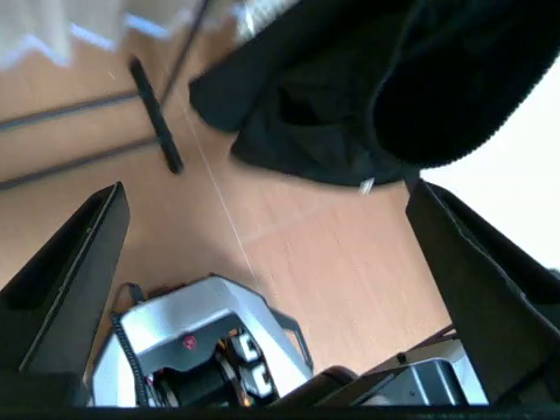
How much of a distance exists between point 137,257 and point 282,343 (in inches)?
19.29

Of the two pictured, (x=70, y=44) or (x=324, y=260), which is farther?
(x=324, y=260)

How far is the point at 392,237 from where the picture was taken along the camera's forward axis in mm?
1577

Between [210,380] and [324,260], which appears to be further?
[324,260]

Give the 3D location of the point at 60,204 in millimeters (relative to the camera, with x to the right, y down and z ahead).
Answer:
(-626, -16, 1032)

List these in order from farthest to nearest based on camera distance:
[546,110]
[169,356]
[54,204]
1. [546,110]
2. [54,204]
3. [169,356]

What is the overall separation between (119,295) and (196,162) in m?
0.485

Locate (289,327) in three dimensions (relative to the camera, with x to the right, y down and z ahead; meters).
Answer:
(0.026, 0.320, 1.054)

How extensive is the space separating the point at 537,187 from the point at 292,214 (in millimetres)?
803

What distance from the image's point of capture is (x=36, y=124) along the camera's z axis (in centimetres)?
104.4

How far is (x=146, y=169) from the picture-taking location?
1169mm

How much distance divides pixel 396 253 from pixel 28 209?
130.0 cm

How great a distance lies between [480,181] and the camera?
4.802 feet

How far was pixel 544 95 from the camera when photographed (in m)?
1.217

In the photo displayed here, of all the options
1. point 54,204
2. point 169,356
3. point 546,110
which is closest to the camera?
point 169,356

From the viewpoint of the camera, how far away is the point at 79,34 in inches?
45.15

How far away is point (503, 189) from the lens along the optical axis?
55.46 inches

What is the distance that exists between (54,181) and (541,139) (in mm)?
1482

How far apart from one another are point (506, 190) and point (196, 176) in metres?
1.075

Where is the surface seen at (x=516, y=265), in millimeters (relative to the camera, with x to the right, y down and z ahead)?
(93, 22, 160)

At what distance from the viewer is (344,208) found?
1.498 m

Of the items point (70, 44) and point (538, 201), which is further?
point (538, 201)

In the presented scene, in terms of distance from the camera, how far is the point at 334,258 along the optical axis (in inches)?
56.19
